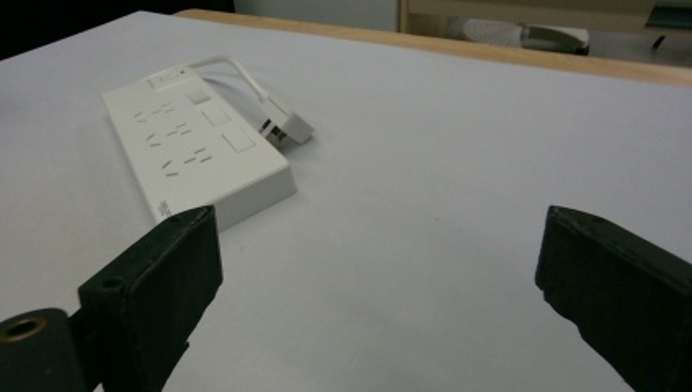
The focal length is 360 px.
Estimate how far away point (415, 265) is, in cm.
19.1
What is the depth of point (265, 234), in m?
0.22
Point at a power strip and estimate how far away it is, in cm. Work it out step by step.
Position in the image: (204, 162)
Endpoints: (136, 173), (248, 124)
Span in pixels = √((248 − 136)² + (173 − 124)²) = 122 px
Physical span ≈ 8.2 cm
Depth = focal length × physical span / span in pixels = 360 × 8.2 / 122 = 24.2 cm
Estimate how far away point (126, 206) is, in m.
0.24
